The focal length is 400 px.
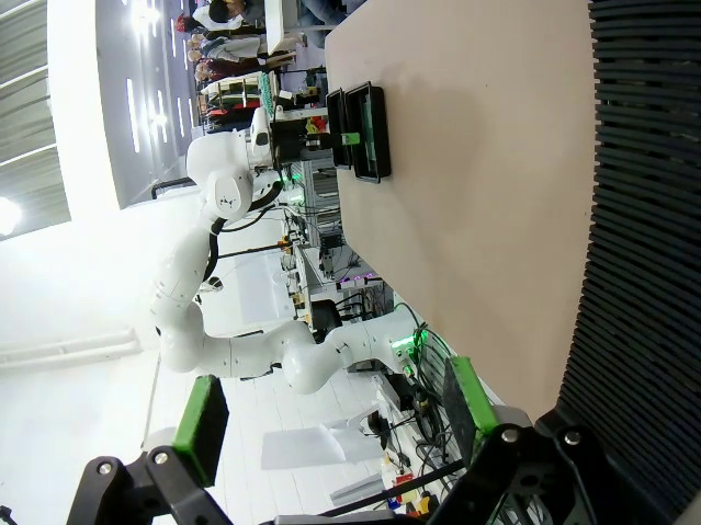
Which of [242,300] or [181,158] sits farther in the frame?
[181,158]

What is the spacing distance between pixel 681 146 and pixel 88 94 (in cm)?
425.5

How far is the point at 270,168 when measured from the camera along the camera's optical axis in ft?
2.506

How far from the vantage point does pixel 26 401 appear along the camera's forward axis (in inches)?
125.50

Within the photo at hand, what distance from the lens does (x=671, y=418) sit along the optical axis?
0.682 feet

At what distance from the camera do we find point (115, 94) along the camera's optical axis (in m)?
3.493

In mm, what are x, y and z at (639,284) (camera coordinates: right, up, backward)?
(211, -15, -238)

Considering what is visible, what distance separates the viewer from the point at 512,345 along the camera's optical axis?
17.68 inches

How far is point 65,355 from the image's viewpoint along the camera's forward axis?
148.23 inches

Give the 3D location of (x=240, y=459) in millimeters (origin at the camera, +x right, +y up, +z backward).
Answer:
(-864, -1547, -2781)

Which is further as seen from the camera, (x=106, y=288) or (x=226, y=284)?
(x=106, y=288)

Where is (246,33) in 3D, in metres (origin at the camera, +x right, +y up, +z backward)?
(-1.313, 2.897, -4.333)

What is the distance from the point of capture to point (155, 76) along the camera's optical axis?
16.092 ft

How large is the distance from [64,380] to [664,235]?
16.543 ft

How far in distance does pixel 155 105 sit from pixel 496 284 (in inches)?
230.16

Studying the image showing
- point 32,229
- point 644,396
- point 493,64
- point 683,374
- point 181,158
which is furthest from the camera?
point 181,158

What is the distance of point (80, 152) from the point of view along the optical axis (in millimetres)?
3211

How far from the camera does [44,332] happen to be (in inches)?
144.60

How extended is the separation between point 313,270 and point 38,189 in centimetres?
306.1

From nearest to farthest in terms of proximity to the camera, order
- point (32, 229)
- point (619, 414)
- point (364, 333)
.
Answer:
point (619, 414), point (364, 333), point (32, 229)

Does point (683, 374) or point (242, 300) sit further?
point (242, 300)

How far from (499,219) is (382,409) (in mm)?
1145

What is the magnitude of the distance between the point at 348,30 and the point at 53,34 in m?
3.788
